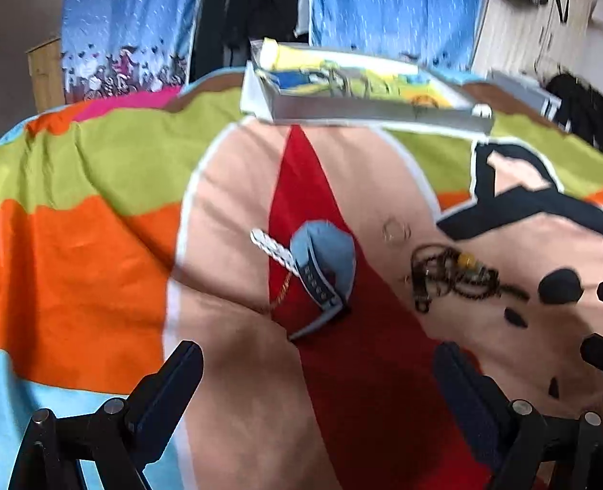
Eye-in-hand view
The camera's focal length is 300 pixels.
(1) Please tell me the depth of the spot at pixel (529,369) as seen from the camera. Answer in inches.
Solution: The camera is 6.3 inches from the spot at pixel (529,369).
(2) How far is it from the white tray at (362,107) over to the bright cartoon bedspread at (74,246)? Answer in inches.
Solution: Just about 13.1 inches.
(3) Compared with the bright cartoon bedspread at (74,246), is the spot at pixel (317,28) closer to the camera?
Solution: no
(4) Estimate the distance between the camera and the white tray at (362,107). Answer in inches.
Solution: It's 12.2 inches away.
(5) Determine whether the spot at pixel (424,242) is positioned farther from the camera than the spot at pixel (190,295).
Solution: yes
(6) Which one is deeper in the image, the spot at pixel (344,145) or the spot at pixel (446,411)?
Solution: The spot at pixel (344,145), it's more distant.
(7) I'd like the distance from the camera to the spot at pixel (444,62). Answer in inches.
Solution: It's about 33.9 inches away.
